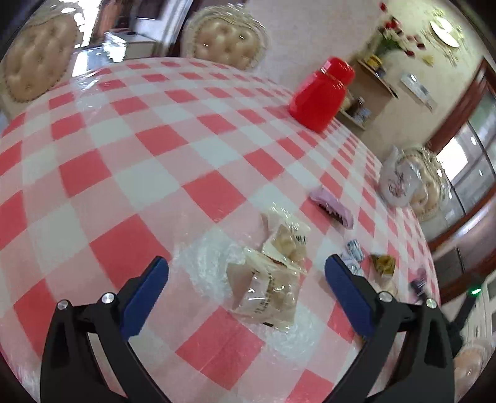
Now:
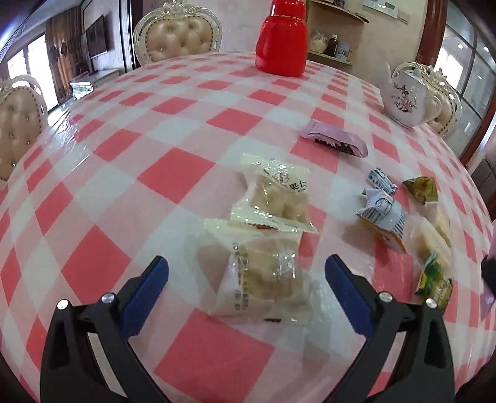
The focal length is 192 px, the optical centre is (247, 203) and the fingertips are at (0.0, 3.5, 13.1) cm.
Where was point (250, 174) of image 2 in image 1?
[275, 221]
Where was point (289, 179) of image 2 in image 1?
[296, 231]
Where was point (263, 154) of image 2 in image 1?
[281, 204]
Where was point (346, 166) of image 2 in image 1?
[333, 231]
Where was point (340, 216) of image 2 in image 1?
[320, 268]
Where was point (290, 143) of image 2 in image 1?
[301, 200]
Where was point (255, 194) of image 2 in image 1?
[276, 237]
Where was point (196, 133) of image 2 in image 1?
[234, 163]
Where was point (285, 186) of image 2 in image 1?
[295, 238]
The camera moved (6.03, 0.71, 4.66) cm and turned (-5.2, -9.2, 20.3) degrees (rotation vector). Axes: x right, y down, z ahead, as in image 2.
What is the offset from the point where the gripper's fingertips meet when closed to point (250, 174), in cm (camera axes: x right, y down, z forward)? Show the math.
Same point in image 1: (275, 221)
Lens distortion: small
With the camera's turn undone = (275, 221) rotated by (5.2, 9.2, -20.3) degrees = (308, 187)
Parallax in x = 308 - 250 = 58 px
Pixels from centre = 308 - 247 = 61 px
Depth = (focal length · move right - pixels from centre · move ahead) / parallax = (192 · 6.03 - 61 · 4.66) / 58 = (1157.76 - 284.26) / 58 = 873.5 / 58 = 15.1 cm
Right of the camera = (x - centre x) · depth / focal length = (250 - 247) · 15.1 / 192 = 0.2 cm
Down from the camera = (y - centre y) · depth / focal length = (174 - 203) · 15.1 / 192 = -2.3 cm
Offset = (right, down, depth) - fingertips = (0.2, -2.3, 15.1) - (0.0, 3.5, 13.1) = (0.2, -5.8, 2.0) cm
Between the fingers? no
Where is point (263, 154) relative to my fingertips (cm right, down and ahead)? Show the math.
Same point in image 1: (281, 204)
Lens distortion: small
With the camera's turn undone = (281, 204) rotated by (5.2, 9.2, -20.3) degrees = (309, 168)
Parallax in x = 309 - 263 = 46 px
Pixels from centre = 309 - 247 = 62 px
Depth = (focal length · move right - pixels from centre · move ahead) / parallax = (192 · 6.03 - 62 · 4.66) / 46 = (1157.76 - 288.92) / 46 = 868.84 / 46 = 18.9 cm
Right of the camera ≈ 1.7 cm
Down from the camera ≈ -5.0 cm
Offset = (right, down, depth) - fingertips = (1.7, -5.0, 18.9) - (0.0, 3.5, 13.1) = (1.7, -8.5, 5.8) cm
Between the fingers? no
